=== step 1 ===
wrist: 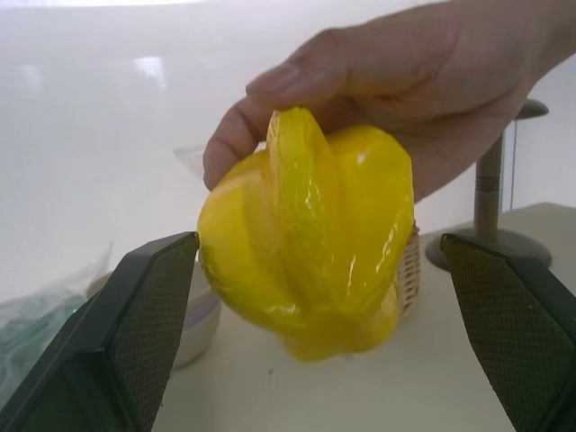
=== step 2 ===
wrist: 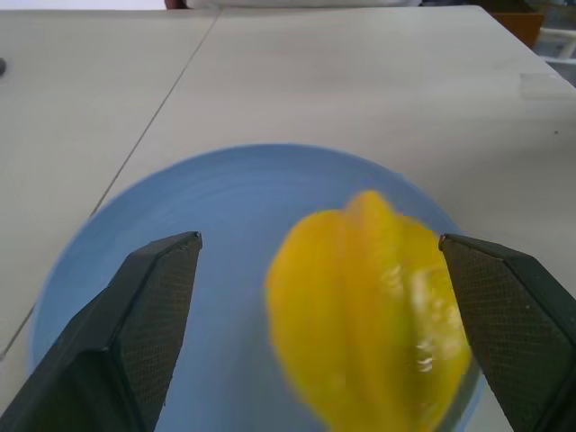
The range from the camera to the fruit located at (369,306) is 106 mm.
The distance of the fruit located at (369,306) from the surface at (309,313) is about 21 mm.
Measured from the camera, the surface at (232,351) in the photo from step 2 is 149 mm away.
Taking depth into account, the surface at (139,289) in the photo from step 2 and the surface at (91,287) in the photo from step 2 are 127 mm apart.
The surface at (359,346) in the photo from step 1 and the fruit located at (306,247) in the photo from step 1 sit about 28 mm from each other.
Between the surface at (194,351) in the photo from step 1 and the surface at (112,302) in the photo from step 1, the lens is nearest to the surface at (112,302) in the photo from step 1.
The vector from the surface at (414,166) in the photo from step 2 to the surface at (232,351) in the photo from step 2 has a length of 178 mm.
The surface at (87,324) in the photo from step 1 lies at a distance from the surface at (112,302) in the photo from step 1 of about 5 mm.
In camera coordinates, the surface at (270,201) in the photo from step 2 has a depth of 217 mm.
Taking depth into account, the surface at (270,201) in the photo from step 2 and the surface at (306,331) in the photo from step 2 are 114 mm apart.
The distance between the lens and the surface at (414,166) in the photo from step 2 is 250 mm.
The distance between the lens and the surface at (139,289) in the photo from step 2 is 65 mm.
